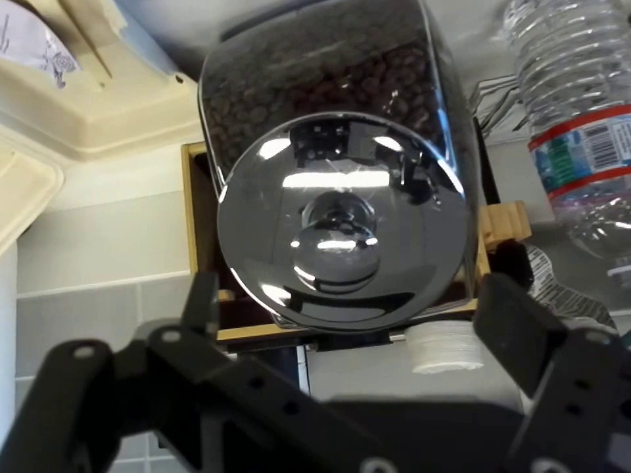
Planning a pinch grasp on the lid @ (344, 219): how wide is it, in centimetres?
The estimated width of the lid @ (344, 219) is 13.1 centimetres.
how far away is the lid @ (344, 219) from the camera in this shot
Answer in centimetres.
Relative to the camera, the lid @ (344, 219) sits at a depth of 24.0 centimetres.
